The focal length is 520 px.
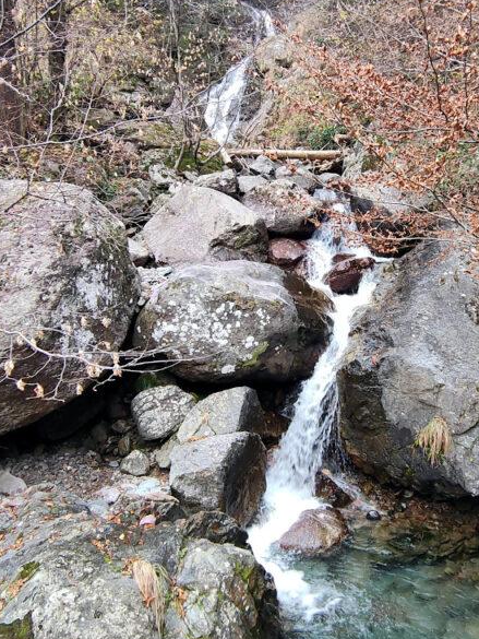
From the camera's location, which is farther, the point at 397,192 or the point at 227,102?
the point at 227,102

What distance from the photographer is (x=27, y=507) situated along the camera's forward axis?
178 inches

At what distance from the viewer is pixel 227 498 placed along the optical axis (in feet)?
17.3

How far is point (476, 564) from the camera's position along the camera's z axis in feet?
16.1

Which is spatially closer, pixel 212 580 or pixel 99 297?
pixel 212 580

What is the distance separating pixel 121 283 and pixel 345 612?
4.03m

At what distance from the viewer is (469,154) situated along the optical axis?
6.80 metres

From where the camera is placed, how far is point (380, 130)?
4.98 m

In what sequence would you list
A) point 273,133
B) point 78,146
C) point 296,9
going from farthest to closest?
point 296,9
point 273,133
point 78,146

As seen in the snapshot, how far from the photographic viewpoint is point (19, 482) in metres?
5.54

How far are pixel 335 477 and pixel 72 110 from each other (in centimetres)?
746

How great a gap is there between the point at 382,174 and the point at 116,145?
5.78 metres

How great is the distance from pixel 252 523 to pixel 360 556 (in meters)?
1.14

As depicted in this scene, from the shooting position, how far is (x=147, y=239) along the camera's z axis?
8.22 m

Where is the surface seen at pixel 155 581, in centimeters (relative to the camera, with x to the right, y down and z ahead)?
(-51, 165, 365)

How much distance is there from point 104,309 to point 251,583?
323cm

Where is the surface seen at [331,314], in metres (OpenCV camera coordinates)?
(1.34, -0.11, 7.42)

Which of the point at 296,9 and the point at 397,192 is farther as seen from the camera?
the point at 296,9

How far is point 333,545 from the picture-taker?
534 centimetres

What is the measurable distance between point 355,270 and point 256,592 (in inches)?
201

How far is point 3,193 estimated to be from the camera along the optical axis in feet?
19.9

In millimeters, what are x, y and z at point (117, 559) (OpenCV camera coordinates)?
(-782, 1570, 3801)

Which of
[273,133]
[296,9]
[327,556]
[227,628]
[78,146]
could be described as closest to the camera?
[227,628]
